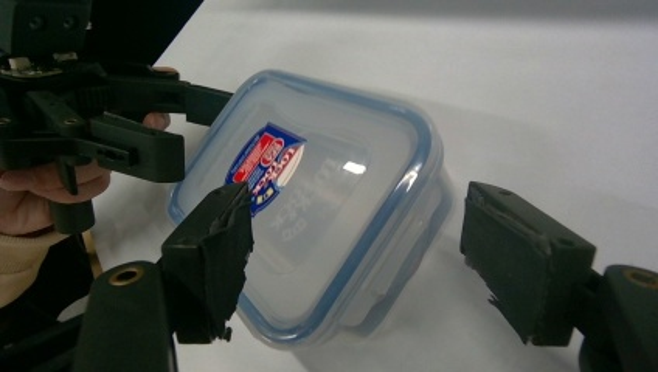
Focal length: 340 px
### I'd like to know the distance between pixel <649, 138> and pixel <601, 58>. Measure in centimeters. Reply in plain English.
The distance is about 4.2 cm.

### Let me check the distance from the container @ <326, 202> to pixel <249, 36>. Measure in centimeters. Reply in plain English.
The distance is about 26.9 cm.

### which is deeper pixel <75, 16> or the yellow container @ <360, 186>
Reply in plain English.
I don't see the yellow container anywhere in the frame.

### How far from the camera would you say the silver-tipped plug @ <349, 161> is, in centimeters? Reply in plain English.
I can't spot any silver-tipped plug.

